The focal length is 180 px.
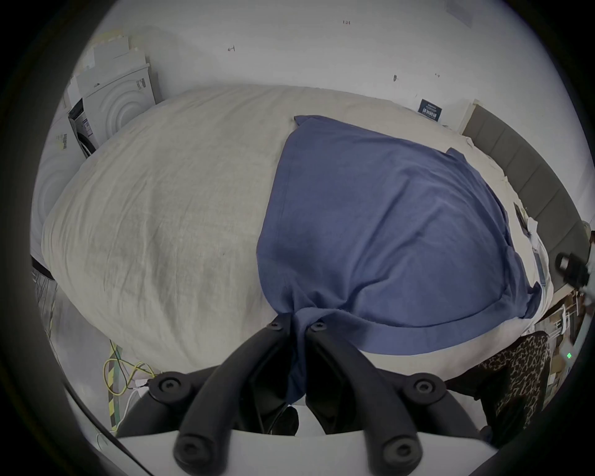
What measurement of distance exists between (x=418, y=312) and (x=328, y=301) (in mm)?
106

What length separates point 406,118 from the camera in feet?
1.801

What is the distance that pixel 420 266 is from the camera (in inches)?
7.07

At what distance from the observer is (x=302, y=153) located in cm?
27.5

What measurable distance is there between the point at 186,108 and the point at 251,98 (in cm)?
26.3

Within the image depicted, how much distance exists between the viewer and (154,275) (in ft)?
0.493

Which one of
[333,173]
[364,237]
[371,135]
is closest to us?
[364,237]

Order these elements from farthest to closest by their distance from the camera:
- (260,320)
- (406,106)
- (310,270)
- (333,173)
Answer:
(406,106) > (333,173) > (310,270) > (260,320)

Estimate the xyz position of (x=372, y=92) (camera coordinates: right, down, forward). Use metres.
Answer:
(0.453, -0.893, 0.761)

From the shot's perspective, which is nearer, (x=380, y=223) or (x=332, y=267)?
(x=332, y=267)

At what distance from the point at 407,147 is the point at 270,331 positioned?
1.589ft

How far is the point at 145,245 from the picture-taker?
167 mm

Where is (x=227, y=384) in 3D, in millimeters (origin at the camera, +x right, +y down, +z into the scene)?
(-24, 51, 44)

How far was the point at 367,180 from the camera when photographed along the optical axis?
25.0 centimetres

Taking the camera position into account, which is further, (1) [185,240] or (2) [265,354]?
(1) [185,240]

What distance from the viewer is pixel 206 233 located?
0.185m

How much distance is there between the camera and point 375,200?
0.741ft

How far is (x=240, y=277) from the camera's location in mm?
163

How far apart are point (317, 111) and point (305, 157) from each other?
27.2cm

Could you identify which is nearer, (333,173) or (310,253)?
(310,253)

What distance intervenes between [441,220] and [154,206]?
0.444 meters

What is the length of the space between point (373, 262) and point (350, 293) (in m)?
0.045

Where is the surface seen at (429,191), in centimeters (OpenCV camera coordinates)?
(24.0, -8.6, 25.6)
